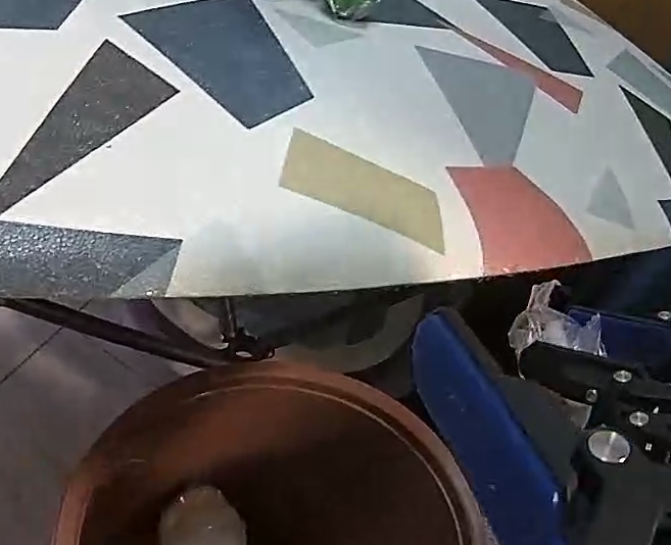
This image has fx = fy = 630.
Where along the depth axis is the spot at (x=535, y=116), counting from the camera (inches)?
Its depth is about 16.8 in.
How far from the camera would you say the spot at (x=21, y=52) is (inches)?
Close to 11.5 in.
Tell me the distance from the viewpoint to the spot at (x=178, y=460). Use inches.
It's about 17.6 in away.
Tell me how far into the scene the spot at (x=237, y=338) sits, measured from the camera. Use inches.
Around 20.1 in.
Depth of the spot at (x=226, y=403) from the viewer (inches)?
I'd say 16.3 in.
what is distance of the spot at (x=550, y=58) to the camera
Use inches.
Depth: 20.3 in.
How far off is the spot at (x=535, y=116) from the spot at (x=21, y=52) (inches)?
I'd say 13.5 in.
